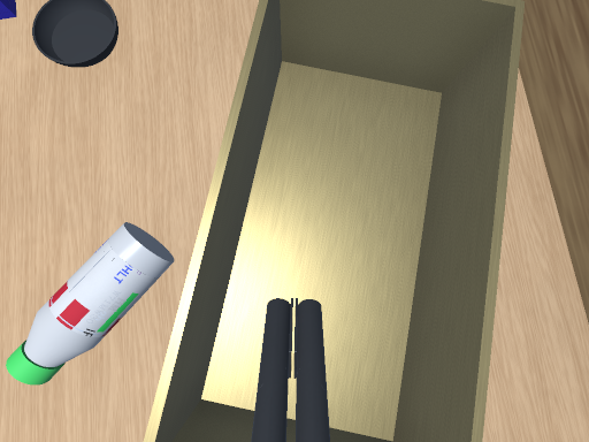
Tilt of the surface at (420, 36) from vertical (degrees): 0
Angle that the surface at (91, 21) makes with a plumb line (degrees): 90
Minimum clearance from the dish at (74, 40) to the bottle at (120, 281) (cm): 15
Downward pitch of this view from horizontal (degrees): 81
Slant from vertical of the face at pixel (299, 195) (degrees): 90
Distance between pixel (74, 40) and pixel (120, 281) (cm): 23
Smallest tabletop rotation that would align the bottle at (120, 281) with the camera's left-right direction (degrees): 49
